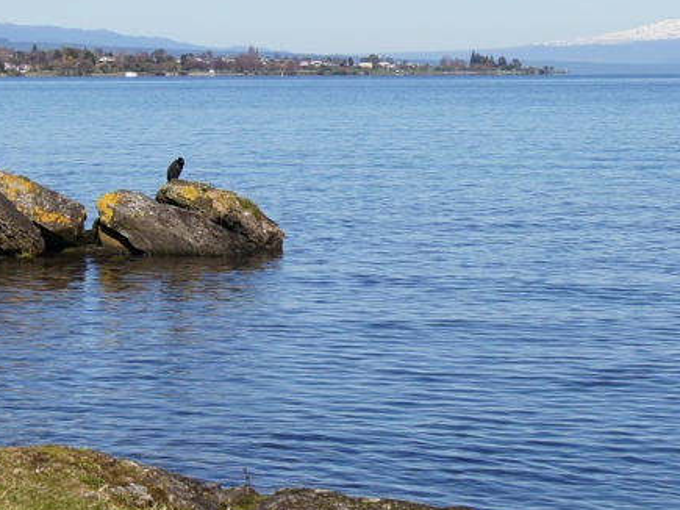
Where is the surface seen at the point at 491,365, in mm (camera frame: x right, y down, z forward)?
(3327, 2415, 29463)

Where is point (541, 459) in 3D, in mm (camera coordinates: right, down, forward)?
(3319, 3355, 22139)

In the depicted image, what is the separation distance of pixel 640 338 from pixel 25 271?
20.7m

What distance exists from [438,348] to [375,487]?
439 inches

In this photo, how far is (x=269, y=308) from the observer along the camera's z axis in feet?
122

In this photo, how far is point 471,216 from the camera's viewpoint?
59.9 meters

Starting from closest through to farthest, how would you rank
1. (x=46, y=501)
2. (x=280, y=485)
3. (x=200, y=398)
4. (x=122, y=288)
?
1. (x=46, y=501)
2. (x=280, y=485)
3. (x=200, y=398)
4. (x=122, y=288)

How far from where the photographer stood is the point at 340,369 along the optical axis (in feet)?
95.9

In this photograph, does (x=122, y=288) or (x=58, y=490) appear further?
(x=122, y=288)

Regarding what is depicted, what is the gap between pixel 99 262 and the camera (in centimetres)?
4570

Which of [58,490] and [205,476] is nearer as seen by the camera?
[58,490]

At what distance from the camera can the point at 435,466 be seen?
71.1ft

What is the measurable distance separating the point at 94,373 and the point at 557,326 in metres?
12.0

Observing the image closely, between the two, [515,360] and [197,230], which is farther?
[197,230]

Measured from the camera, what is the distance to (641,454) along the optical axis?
22.5 metres

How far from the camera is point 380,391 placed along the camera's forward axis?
27.1 meters

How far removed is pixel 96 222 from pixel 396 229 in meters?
12.7

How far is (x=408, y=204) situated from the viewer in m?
65.2

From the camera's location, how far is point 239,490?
16798 mm

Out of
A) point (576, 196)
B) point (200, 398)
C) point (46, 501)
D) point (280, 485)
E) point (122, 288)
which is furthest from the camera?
point (576, 196)

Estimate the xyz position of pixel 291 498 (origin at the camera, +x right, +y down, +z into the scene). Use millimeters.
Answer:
(-578, 2905, 16107)

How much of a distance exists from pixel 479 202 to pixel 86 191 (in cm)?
2044

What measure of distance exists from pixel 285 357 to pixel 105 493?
1650 cm
